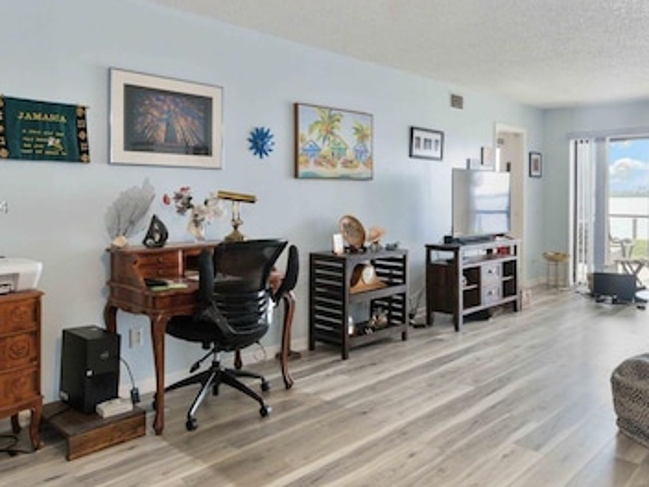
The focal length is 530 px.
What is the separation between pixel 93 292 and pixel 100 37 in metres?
1.48

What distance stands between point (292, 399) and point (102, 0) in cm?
261

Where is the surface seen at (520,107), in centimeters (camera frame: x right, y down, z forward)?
(258, -178, 671)

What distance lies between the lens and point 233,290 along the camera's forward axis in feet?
9.80

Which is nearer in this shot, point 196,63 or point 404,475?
point 404,475

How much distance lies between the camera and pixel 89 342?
111 inches

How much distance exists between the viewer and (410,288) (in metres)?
5.27

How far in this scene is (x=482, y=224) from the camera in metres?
5.41

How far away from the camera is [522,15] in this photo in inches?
132

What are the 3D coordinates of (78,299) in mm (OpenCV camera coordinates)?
(-1382, 307, 3154)

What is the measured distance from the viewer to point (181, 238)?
360 centimetres

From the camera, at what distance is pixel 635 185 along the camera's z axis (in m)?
6.98

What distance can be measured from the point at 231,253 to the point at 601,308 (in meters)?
4.53

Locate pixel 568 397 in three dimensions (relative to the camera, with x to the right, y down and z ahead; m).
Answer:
(1.50, 0.94, 3.24)

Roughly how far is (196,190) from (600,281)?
4859 millimetres

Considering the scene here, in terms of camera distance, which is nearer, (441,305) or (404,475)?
(404,475)

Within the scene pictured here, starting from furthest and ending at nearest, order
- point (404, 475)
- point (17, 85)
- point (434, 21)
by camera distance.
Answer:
point (434, 21), point (17, 85), point (404, 475)

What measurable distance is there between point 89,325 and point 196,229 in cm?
81

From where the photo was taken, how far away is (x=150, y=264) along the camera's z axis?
321cm

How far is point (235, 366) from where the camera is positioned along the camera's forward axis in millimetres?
3798

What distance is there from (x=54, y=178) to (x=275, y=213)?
1.55m

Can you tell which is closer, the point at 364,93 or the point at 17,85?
the point at 17,85

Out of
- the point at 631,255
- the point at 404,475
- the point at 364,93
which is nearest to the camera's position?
the point at 404,475
